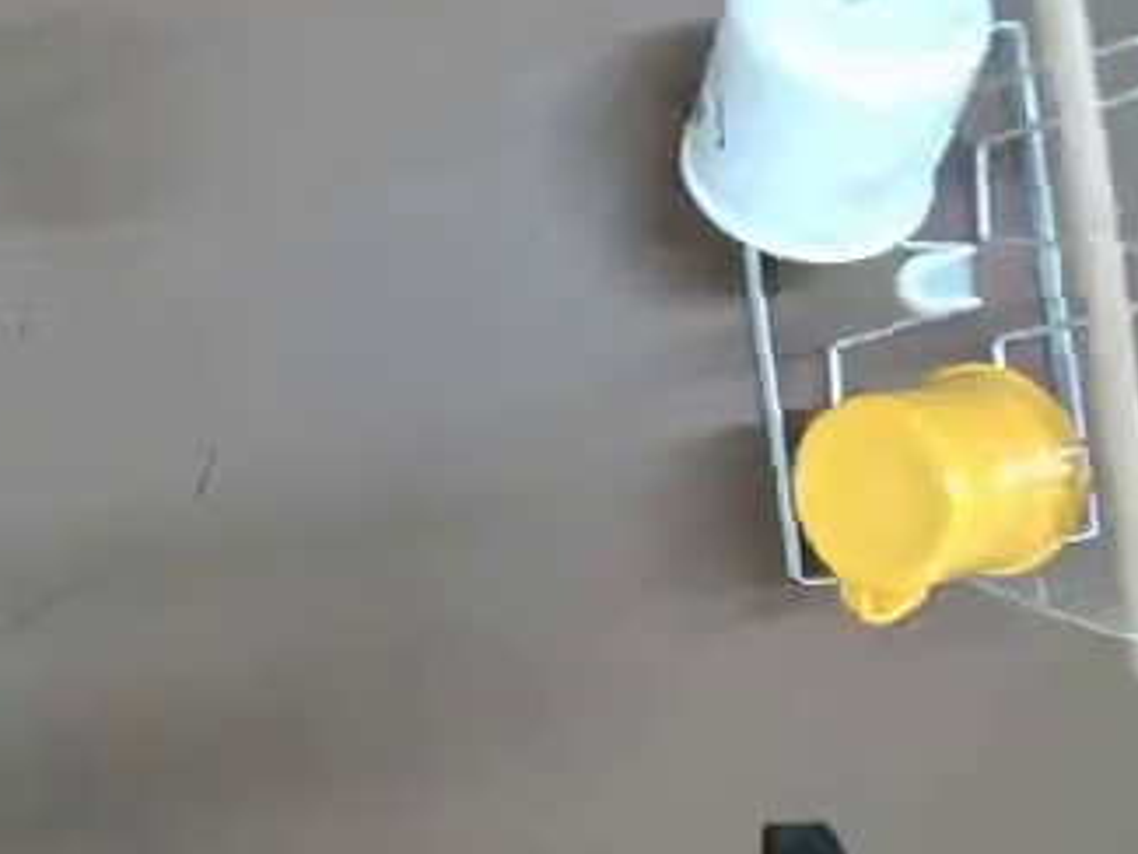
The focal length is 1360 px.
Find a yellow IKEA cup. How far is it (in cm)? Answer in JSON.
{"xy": [929, 484], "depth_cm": 43.1}
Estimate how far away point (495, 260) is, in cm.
58.4
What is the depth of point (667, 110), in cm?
58.5
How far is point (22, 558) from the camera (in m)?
0.579
